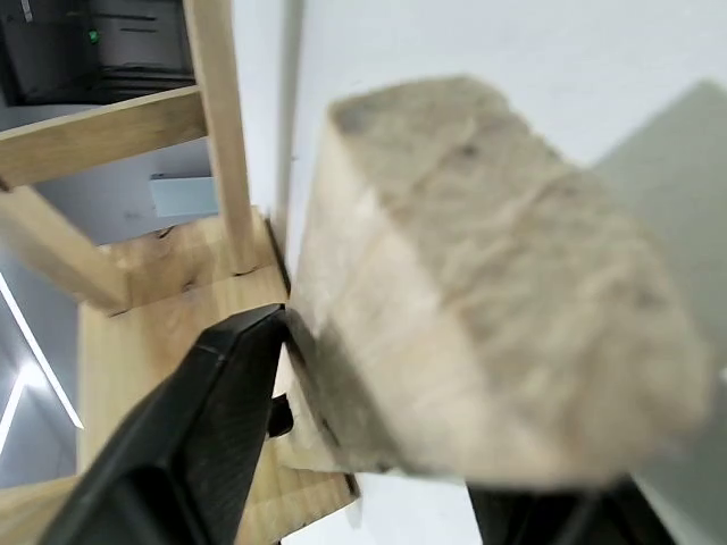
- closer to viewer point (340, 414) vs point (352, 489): Point (340, 414).
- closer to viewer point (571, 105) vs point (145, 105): Point (571, 105).
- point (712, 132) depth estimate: 50mm.
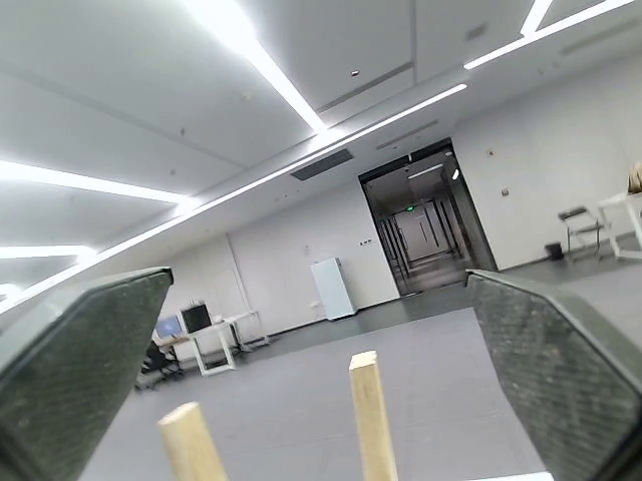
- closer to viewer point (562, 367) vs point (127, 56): Point (562, 367).
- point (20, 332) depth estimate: 60mm.
